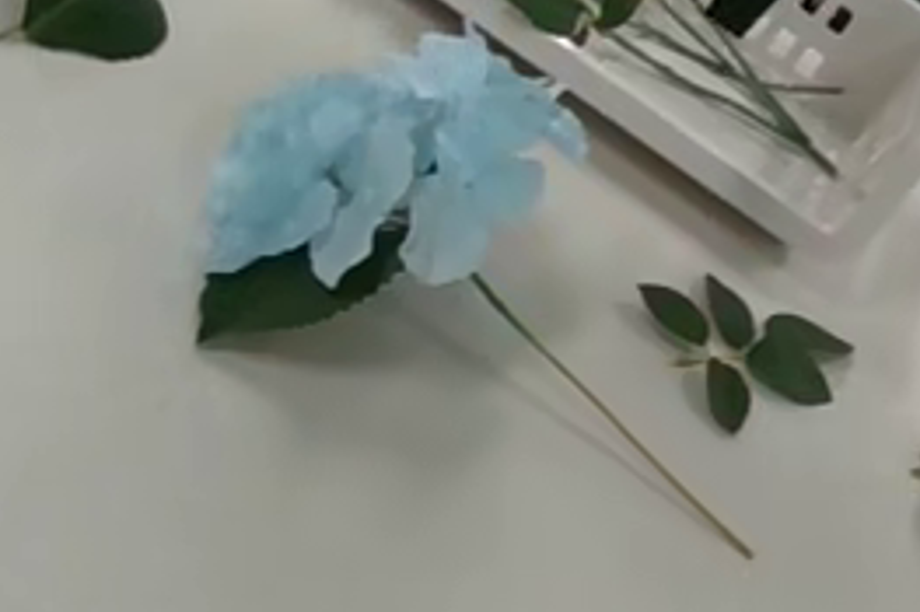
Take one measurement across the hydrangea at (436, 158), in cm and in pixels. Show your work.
Real size: about 15.4 cm
Opposite edges: (216, 171), (582, 151)
Size in pixels = sqrt((582 - 216)^2 + (171 - 151)^2) = 367 px
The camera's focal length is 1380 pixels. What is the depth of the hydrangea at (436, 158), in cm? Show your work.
Depth = focal length * real size / size in pixels = 1380 * 15.4 / 367 = 57.9 cm
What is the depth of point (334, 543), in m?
0.484
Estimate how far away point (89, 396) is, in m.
0.476
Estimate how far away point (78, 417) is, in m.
0.467
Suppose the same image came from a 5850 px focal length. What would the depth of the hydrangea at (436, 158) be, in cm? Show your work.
Depth = focal length * real size / size in pixels = 5850 * 15.4 / 367 = 245.5 cm
